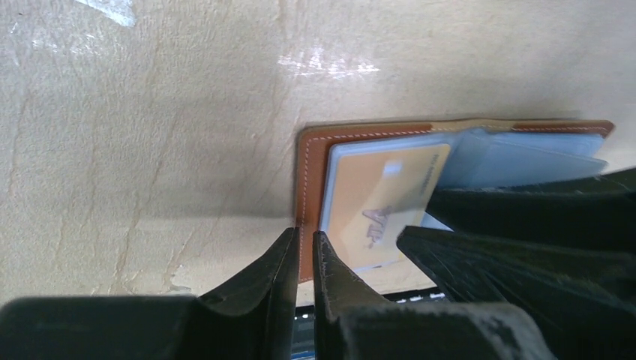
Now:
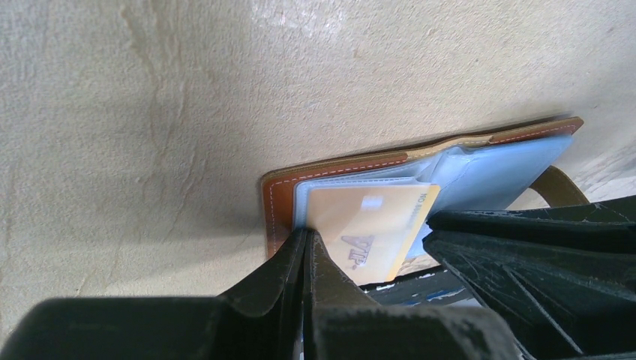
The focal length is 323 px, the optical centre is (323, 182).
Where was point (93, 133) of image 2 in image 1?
[234, 89]
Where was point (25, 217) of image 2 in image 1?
[171, 161]
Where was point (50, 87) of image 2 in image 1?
[219, 48]
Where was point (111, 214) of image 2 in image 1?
[227, 168]
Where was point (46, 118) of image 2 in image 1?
[209, 74]
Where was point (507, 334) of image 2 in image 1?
on the gripper
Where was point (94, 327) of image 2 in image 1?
on the gripper
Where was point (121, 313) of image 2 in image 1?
on the gripper
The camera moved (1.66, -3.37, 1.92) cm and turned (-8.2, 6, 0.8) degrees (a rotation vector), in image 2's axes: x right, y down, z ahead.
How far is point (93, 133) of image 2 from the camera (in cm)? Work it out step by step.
Match in image 1: (234, 89)
Lens distortion: small
With the camera's turn undone = (234, 89) rotated by (8.2, -6, -0.8) degrees = (188, 33)
Shift in y = 33 − 133 = -100 px
Pixels from centre = 33 − 182 = -149 px
Depth = (focal length × move down − pixels from centre × move ahead) ÷ shift = (323 × (-3.37) − (-149) × 1.92) ÷ (-100) = (-1088.51 − (-286.08)) ÷ (-100) = -802.43 ÷ (-100) = 8.0 cm
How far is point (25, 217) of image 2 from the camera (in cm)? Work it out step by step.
Match in image 1: (171, 161)
Lens distortion: small
With the camera's turn undone = (171, 161) rotated by (8.2, -6, -0.8) degrees = (123, 114)
Shift in y = 114 − 217 = -103 px
Pixels from centre = 114 − 182 = -68 px
Depth = (focal length × move down − pixels from centre × move ahead) ÷ shift = (323 × (-3.37) − (-68) × 1.92) ÷ (-103) = (-1088.51 − (-130.56)) ÷ (-103) = -957.95 ÷ (-103) = 9.3 cm
